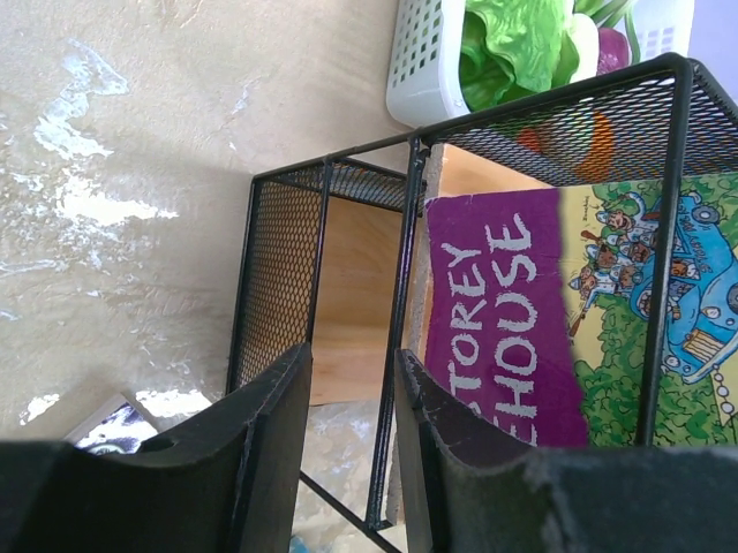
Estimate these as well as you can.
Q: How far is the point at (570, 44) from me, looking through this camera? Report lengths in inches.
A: ~12.8 in
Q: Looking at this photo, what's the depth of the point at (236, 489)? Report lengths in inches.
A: ~2.6 in
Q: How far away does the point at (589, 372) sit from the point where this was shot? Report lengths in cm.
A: ~12.3 cm
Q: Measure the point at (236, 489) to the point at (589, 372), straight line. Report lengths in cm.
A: ~9.7 cm
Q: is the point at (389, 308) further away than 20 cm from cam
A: yes
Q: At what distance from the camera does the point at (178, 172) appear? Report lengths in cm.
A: ~26.7 cm
